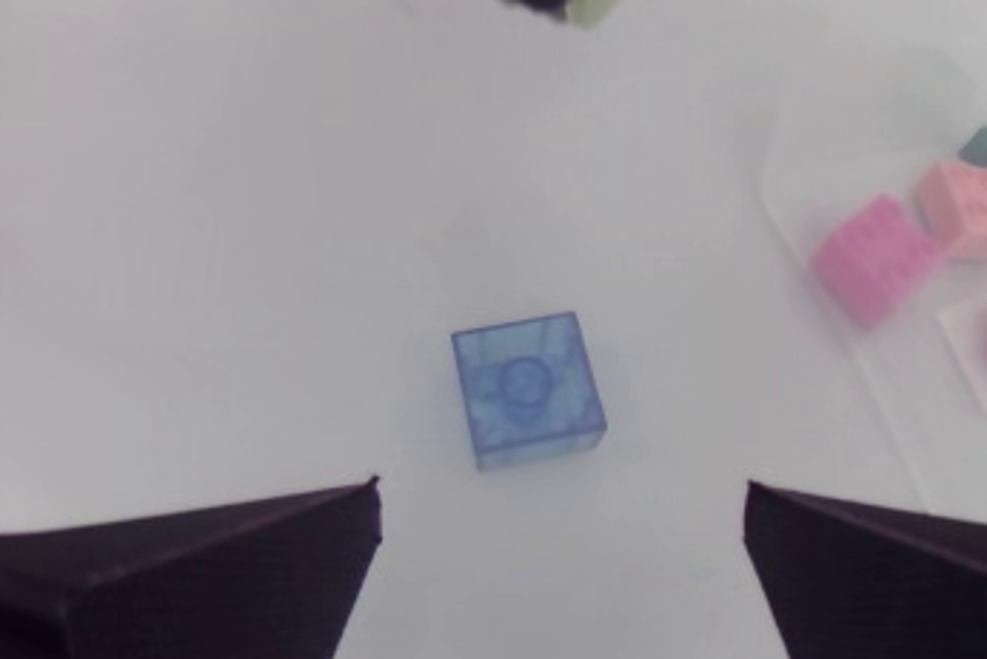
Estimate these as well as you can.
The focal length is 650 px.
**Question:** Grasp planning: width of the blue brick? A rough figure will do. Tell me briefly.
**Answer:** Something like 3 cm.

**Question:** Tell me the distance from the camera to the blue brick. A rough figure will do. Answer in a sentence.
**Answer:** That's 15 cm.

